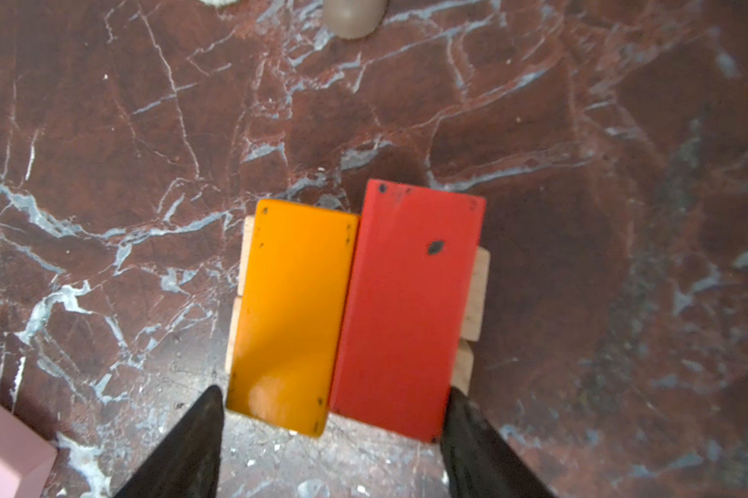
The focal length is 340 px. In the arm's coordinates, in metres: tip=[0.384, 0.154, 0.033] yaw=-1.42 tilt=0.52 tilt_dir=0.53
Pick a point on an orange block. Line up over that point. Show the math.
Orange block: at (292, 317)
Going straight down, the gripper lands at: (324, 402)
Gap right in the picture ≈ -0.009 m
Gap up in the picture ≈ 0.023 m
Picture right, in the arm's axes = (cos(yaw), sin(yaw)) = (cos(-1.42), sin(-1.42)) = (0.150, -0.989)
Picture up, in the arm's axes = (-sin(yaw), cos(yaw)) = (0.989, 0.150)
Move = gap right · picture right + gap up · picture up = -0.009 · (0.150, -0.989) + 0.023 · (0.989, 0.150) = (0.021, 0.012) m
Target = tip + move = (0.384, 0.154) + (0.021, 0.012) = (0.405, 0.166) m
Distance to move = √(0.021² + 0.012²) = 0.024 m
Lined up before the move (within 0.02 m)? 0.024 ≥ 0.02, so no
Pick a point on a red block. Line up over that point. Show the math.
Red block: at (405, 312)
Going straight down, the gripper lands at: (324, 402)
Gap right in the picture ≈ 0.021 m
Gap up in the picture ≈ 0.025 m
Picture right, in the arm's axes = (cos(yaw), sin(yaw)) = (cos(-1.42), sin(-1.42)) = (0.150, -0.989)
Picture up, in the arm's axes = (-sin(yaw), cos(yaw)) = (0.989, 0.150)
Move = gap right · picture right + gap up · picture up = 0.021 · (0.150, -0.989) + 0.025 · (0.989, 0.150) = (0.028, -0.017) m
Target = tip + move = (0.384, 0.154) + (0.028, -0.017) = (0.412, 0.137) m
Distance to move = √(0.028² + (-0.017)²) = 0.033 m
Lined up before the move (within 0.02 m)? 0.033 ≥ 0.02, so no
